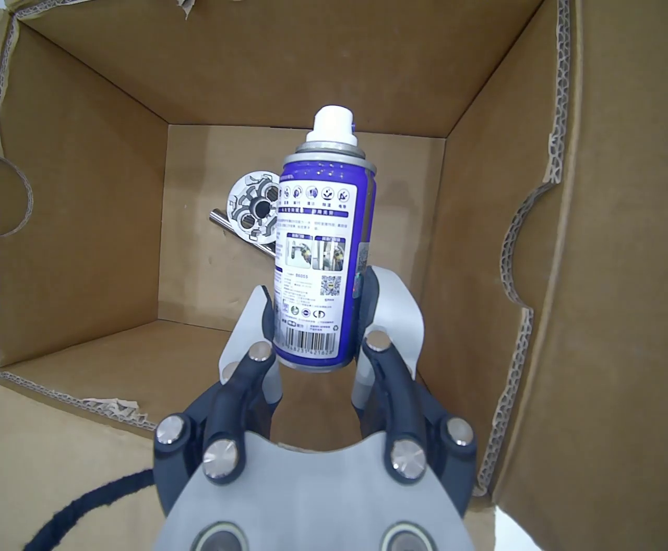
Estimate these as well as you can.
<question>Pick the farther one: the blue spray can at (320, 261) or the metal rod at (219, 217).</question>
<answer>The metal rod, I'd say.</answer>
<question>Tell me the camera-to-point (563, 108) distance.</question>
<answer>Roughly 3.5 in from the viewpoint.</answer>
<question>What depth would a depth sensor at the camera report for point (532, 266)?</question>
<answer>Maybe 4.1 in.</answer>
